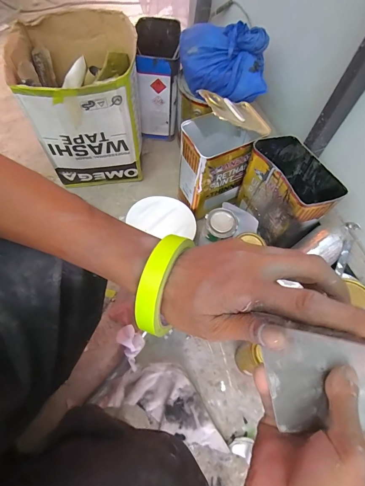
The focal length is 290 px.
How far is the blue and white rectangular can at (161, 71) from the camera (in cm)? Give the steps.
Edges: (157, 17), (157, 138)
True size ~ 33.5 cm
Size in the image = 138 - 17 = 121 px
Depth = focal length * true size / size in the image = 290 * 33.5 / 121 = 80.3 cm
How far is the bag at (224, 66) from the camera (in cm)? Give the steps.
Edges: (179, 45), (268, 45)
True size ~ 19.0 cm
Size in the image = 268 - 179 = 89 px
Depth = focal length * true size / size in the image = 290 * 19.0 / 89 = 61.9 cm
